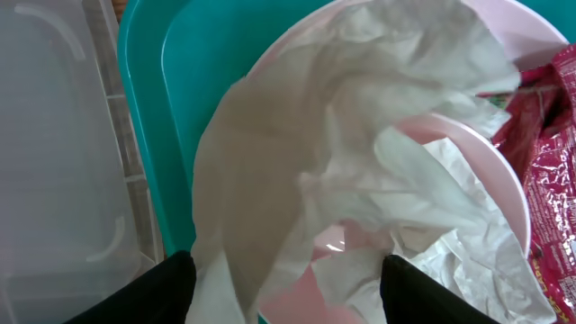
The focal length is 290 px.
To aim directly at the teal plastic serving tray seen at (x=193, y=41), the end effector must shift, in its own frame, up.
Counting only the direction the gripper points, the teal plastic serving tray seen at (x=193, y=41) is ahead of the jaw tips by 9 cm.
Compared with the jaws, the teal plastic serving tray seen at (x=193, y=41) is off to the left.
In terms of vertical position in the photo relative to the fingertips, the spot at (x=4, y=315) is further down.
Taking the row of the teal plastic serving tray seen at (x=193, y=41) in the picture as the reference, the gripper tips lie below it.
